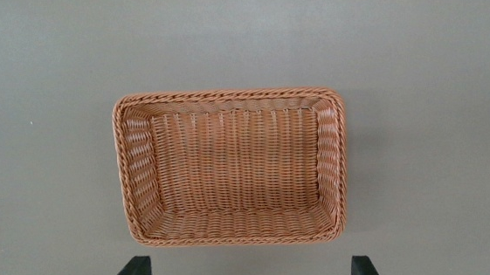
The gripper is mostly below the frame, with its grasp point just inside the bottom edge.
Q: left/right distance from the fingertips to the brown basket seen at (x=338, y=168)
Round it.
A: 0.11 m to the right
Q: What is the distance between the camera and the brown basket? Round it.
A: 0.50 m
